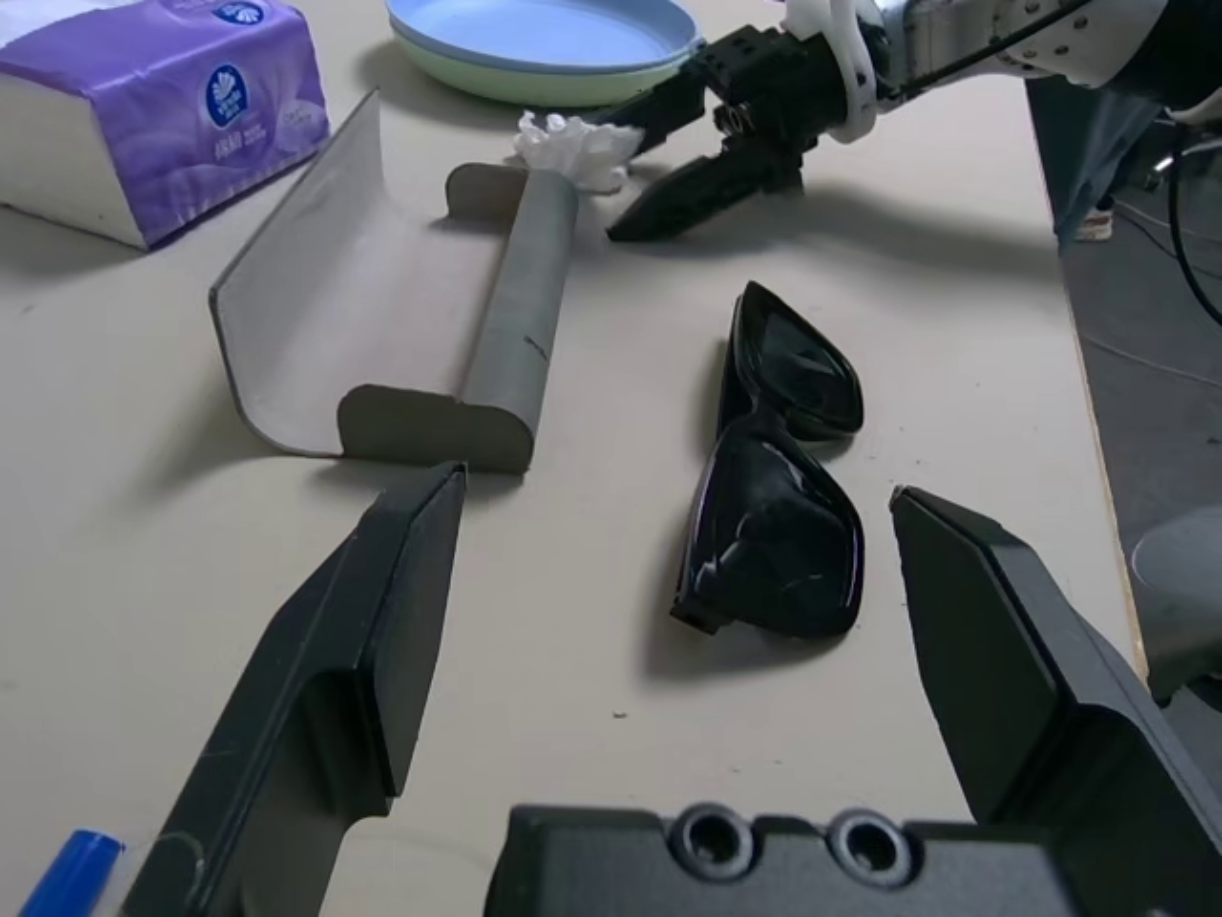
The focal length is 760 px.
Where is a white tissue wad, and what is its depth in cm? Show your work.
Pixel: (592, 153)
Edges: (514, 141), (624, 162)
Size in the image = sqrt((624 - 514)^2 + (162 - 141)^2) = 112 px
True size ≈ 5.4 cm
Distance from the camera = focal length * true size / size in the image = 760 * 5.4 / 112 = 36.6 cm
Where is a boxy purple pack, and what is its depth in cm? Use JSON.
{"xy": [149, 109], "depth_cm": 27.8}
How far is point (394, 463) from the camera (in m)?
0.24
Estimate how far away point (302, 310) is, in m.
0.26
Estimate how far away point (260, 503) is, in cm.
22.5
